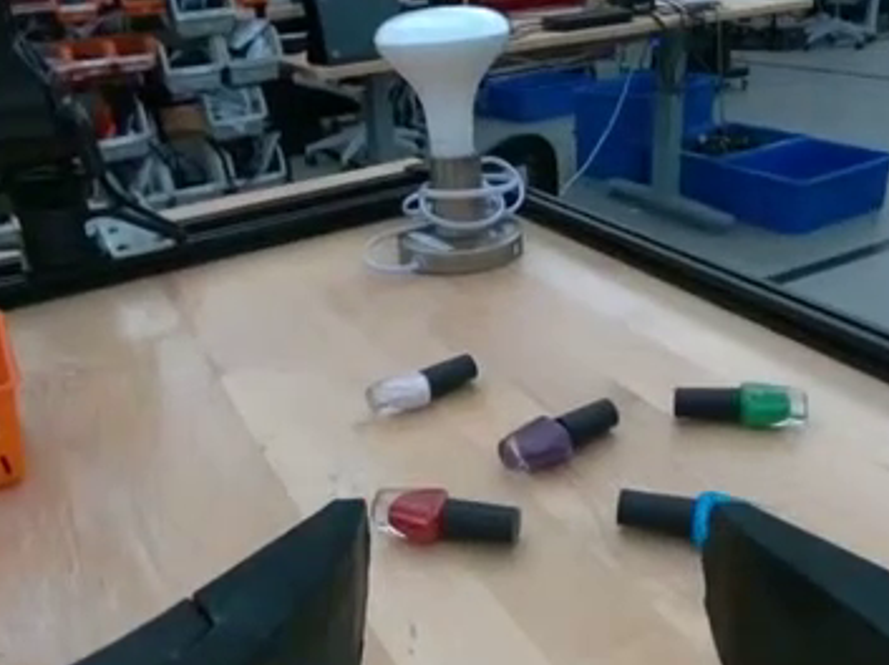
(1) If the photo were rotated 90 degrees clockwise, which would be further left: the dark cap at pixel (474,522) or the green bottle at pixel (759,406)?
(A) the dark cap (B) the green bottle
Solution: A
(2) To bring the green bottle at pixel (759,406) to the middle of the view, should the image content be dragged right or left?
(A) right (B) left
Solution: B
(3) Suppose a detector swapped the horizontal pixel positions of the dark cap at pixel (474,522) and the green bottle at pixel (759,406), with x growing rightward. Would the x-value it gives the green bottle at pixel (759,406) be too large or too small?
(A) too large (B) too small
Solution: B
